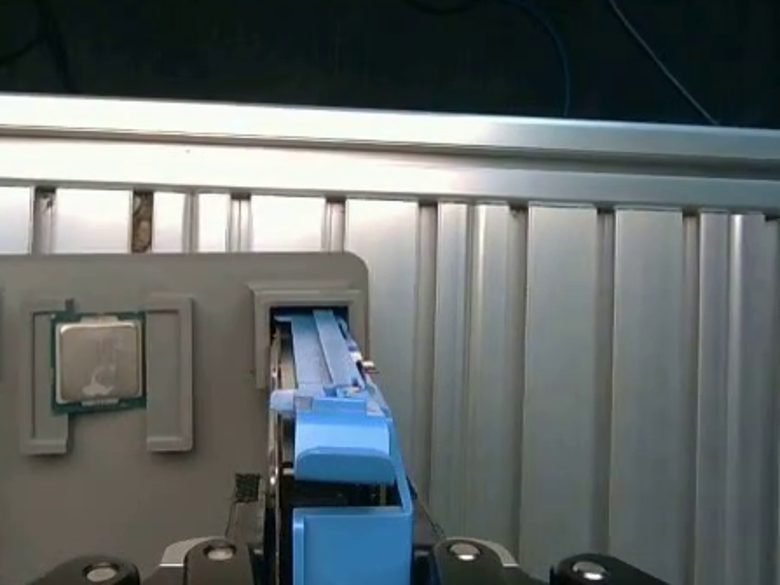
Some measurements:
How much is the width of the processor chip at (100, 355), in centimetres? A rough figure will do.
3 centimetres

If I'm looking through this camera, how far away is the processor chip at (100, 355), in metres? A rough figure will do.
0.26 metres

